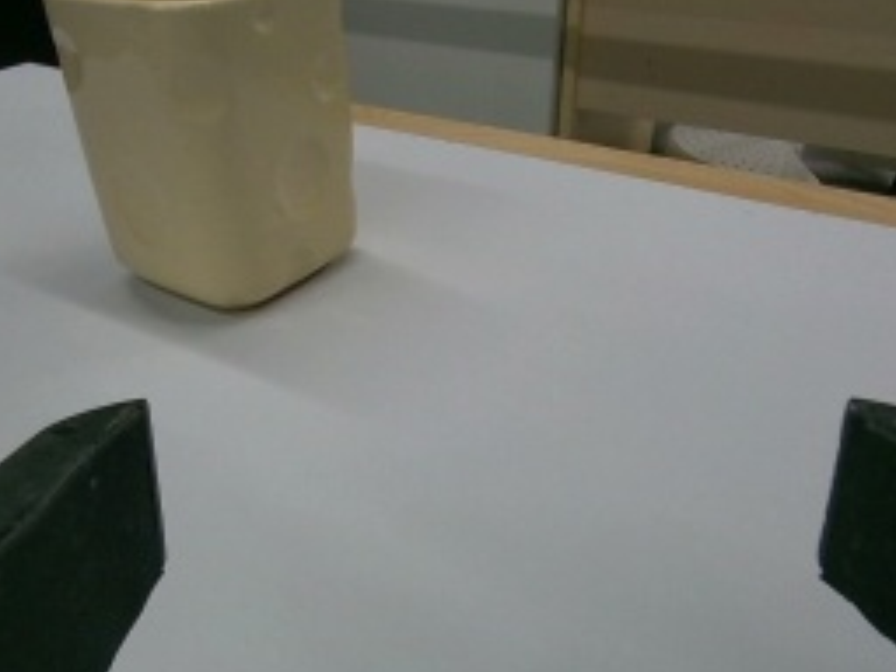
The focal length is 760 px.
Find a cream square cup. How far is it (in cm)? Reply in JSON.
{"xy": [197, 43], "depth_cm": 22.9}
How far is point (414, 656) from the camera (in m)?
0.169
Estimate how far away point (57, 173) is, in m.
0.420
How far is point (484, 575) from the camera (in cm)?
18.7
